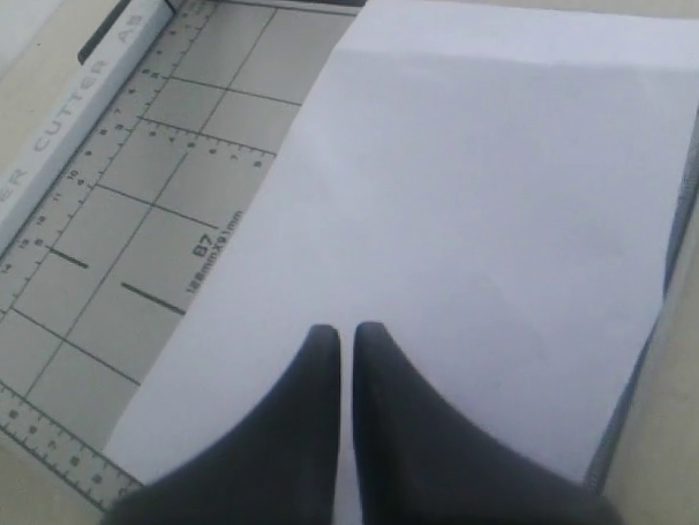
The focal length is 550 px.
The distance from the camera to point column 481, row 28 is 177 millimetres.
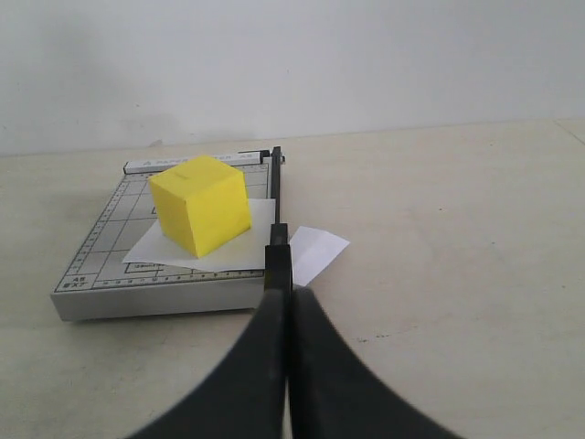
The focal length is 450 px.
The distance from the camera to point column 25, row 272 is 460 millimetres.
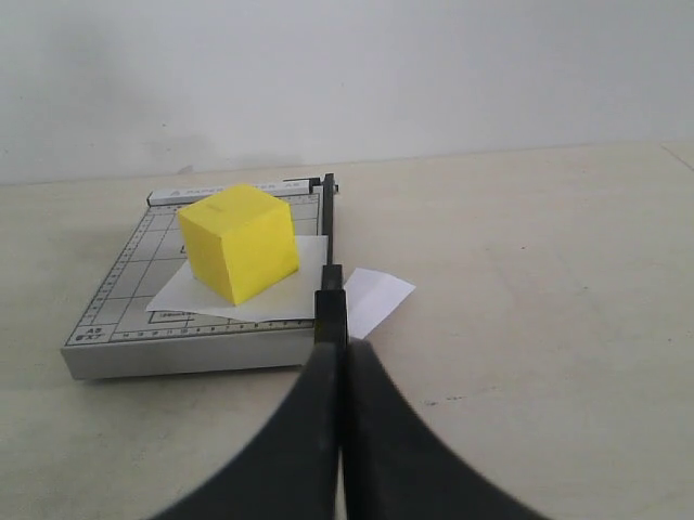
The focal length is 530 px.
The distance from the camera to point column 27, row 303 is 483 millimetres.
